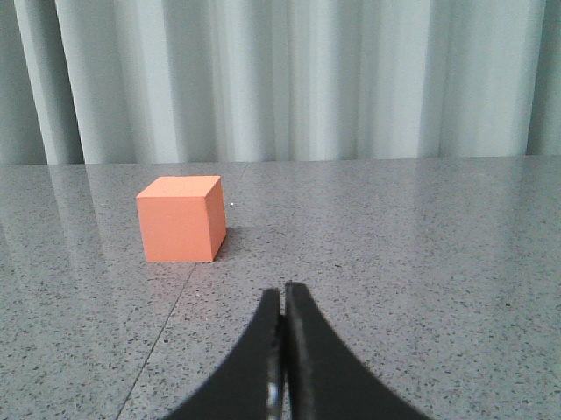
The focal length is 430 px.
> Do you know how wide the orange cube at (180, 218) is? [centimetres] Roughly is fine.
About 8 centimetres.
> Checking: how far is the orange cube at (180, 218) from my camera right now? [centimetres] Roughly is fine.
Somewhere near 37 centimetres.
